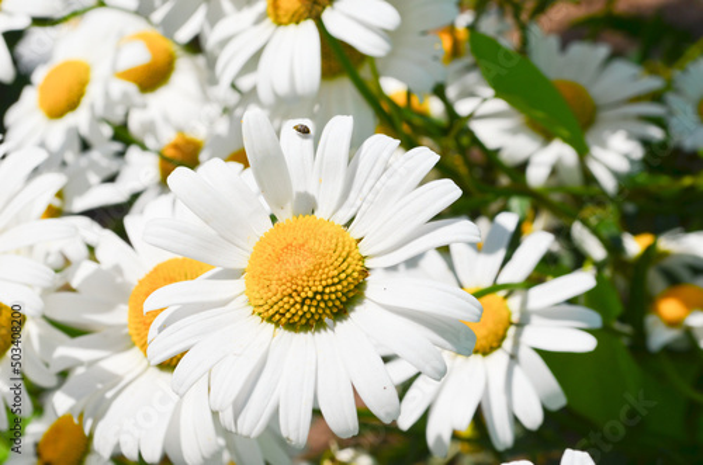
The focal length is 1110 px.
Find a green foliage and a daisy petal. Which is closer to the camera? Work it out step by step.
Green foliage: at (526, 89), depth ≈ 20.9 cm
Daisy petal: at (267, 162), depth ≈ 17.6 cm
Depths: 17.6 < 20.9
Closer: daisy petal
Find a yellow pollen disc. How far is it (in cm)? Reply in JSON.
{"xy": [304, 273], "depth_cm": 17.2}
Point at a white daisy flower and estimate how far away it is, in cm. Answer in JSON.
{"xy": [308, 280], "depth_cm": 17.2}
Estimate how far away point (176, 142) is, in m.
0.258
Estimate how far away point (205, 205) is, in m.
0.176
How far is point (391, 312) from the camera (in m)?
0.169
